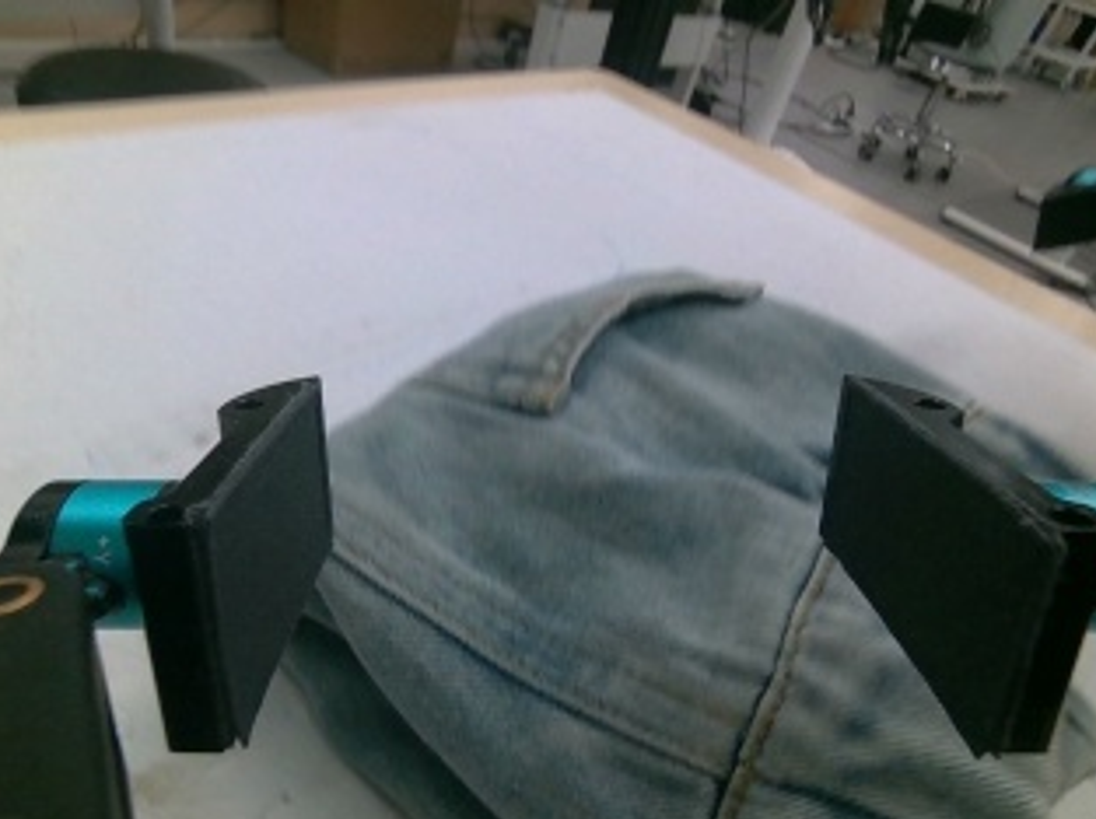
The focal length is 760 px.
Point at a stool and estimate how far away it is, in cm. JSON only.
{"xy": [96, 75], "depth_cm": 95.9}
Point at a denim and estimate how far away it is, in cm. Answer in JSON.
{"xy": [597, 663], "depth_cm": 13.4}
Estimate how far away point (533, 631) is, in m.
0.140
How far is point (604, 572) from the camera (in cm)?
14.5
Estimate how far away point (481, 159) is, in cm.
42.5
